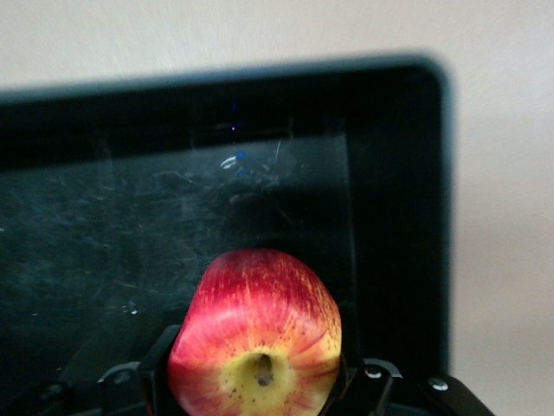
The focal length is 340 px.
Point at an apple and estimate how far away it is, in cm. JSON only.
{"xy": [255, 341], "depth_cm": 11.6}
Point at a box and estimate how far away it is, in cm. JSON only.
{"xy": [433, 217], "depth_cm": 14.8}
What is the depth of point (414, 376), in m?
0.185
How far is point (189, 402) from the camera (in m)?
0.119
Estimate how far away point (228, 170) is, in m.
0.207
